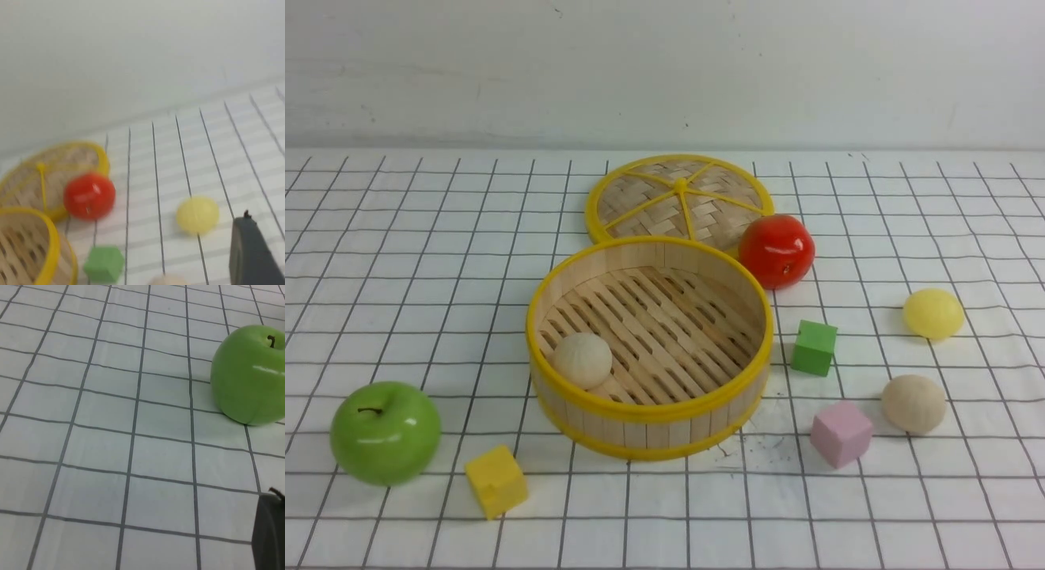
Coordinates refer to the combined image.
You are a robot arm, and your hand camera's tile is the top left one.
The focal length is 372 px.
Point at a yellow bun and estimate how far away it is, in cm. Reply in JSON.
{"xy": [197, 214], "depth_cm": 45.6}
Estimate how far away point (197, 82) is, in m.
0.712
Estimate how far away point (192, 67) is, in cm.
69.4
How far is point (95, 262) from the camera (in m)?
0.449
